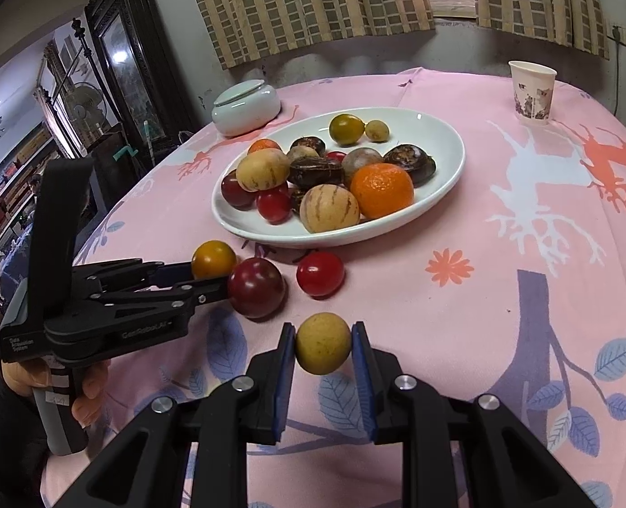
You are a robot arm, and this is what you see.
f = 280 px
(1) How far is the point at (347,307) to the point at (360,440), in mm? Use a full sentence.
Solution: A string stretched from the point at (347,307) to the point at (360,440) would measure 86 mm.
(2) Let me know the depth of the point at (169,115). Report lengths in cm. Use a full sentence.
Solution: The distance between the lens and the point at (169,115) is 120.9 cm.
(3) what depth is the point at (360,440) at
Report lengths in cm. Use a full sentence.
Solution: Relative to the camera, the point at (360,440) sits at a depth of 11.8 cm.
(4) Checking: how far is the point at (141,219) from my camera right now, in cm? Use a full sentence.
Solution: The distance between the lens and the point at (141,219) is 36.7 cm.
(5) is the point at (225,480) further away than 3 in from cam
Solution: No.
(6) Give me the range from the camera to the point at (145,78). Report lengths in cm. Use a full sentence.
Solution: The point at (145,78) lies at roughly 103.2 cm from the camera.
